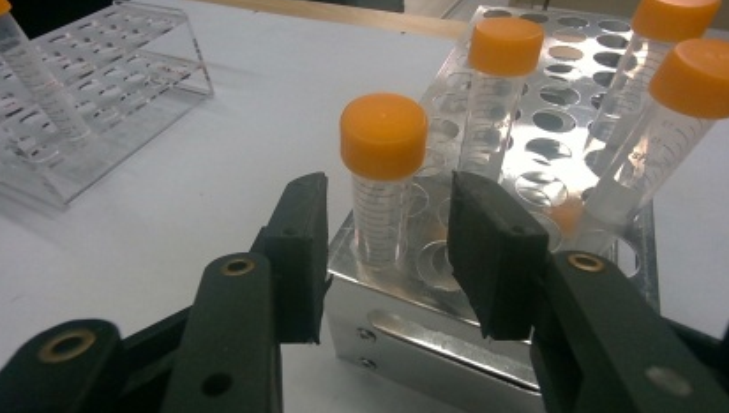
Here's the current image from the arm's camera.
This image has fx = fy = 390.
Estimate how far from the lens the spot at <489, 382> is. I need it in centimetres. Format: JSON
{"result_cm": 13.2}
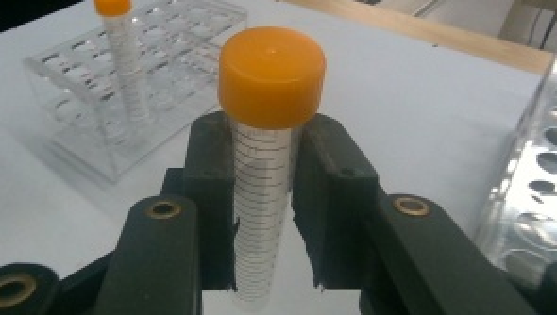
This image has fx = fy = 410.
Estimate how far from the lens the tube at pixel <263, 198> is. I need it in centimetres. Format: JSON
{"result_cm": 9.4}
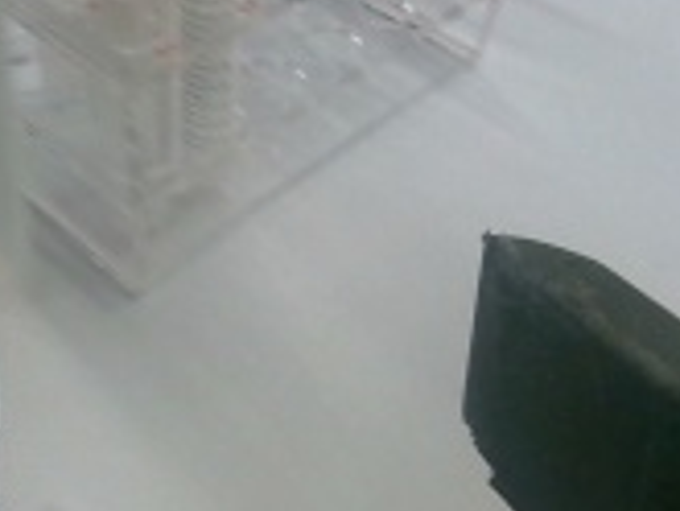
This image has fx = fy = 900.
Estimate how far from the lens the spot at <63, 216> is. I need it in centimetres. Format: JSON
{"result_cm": 24.5}
